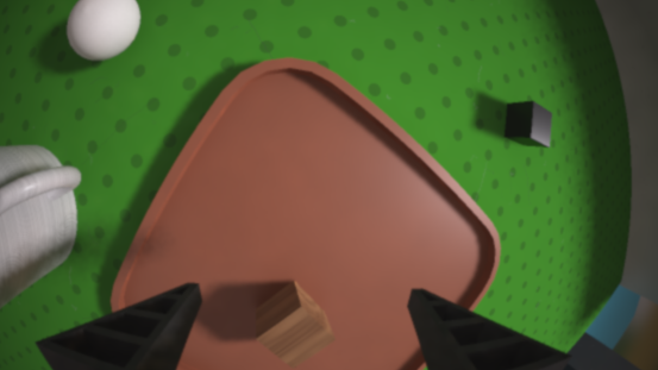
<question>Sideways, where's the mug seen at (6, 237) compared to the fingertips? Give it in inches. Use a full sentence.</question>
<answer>Taken left-right from the claw, the mug seen at (6, 237) is located 5.4 in to the left.</answer>
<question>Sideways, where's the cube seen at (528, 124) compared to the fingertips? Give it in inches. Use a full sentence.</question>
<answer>Taken left-right from the claw, the cube seen at (528, 124) is located 6.2 in to the right.</answer>
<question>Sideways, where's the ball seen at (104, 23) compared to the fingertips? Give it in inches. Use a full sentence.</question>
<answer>Taken left-right from the claw, the ball seen at (104, 23) is located 3.8 in to the left.</answer>
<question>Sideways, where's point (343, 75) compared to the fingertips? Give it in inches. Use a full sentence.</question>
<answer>Taken left-right from the claw, point (343, 75) is located 0.8 in to the right.</answer>
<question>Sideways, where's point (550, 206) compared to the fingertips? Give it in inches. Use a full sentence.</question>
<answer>Taken left-right from the claw, point (550, 206) is located 9.2 in to the right.</answer>
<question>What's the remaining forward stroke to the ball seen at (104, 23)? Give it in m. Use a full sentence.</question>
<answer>The fingertips would come level with the ball seen at (104, 23) after a forward move of 0.035 m.</answer>
